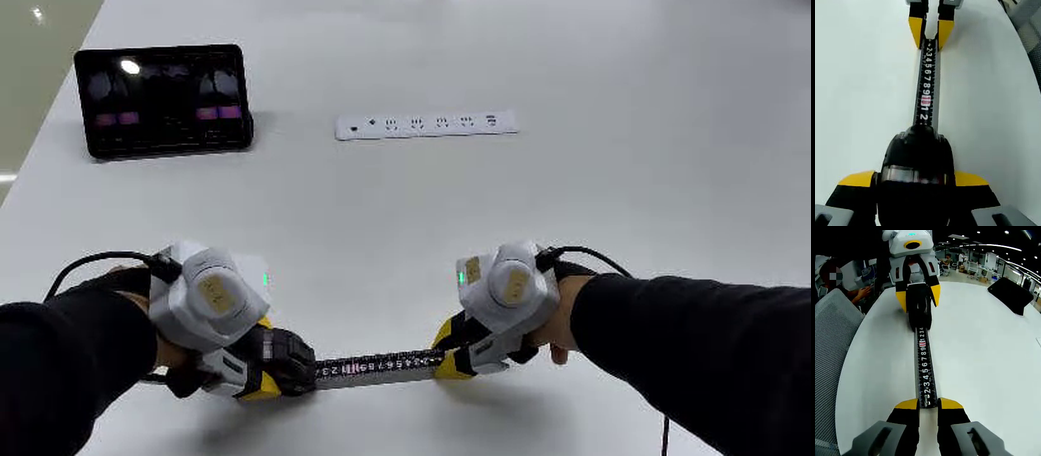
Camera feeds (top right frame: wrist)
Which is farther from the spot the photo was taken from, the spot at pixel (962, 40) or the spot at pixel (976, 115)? spot at pixel (962, 40)
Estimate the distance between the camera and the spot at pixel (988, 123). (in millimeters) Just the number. 192
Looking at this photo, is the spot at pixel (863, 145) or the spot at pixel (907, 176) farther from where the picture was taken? spot at pixel (863, 145)
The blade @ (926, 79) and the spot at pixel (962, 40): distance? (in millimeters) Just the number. 109
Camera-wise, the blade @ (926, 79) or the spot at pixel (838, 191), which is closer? spot at pixel (838, 191)
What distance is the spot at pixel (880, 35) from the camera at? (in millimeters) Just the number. 242
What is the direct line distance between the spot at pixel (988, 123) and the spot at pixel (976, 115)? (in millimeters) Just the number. 19
